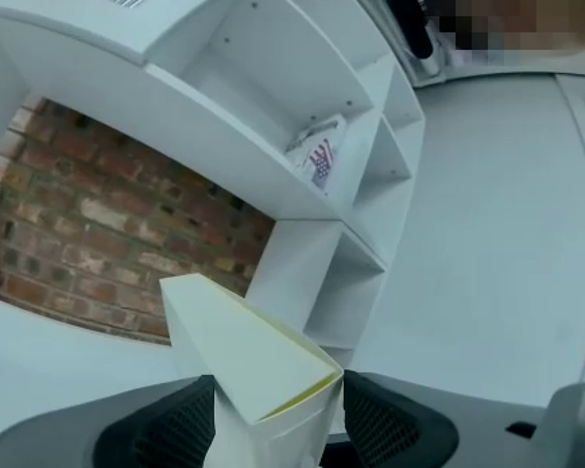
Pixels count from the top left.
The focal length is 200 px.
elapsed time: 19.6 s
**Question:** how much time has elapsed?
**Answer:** 19.6 seconds have elapsed.

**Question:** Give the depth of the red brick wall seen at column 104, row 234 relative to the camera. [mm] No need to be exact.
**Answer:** 362 mm

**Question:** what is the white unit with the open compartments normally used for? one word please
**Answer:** storage

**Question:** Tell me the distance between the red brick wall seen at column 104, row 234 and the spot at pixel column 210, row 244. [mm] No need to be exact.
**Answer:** 269 mm

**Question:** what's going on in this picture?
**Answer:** a gripper is holding a white, boxy object in front of a white shelving unit, with a patch of brick wall behind it.

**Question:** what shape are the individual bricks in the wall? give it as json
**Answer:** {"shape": "rectangular"}

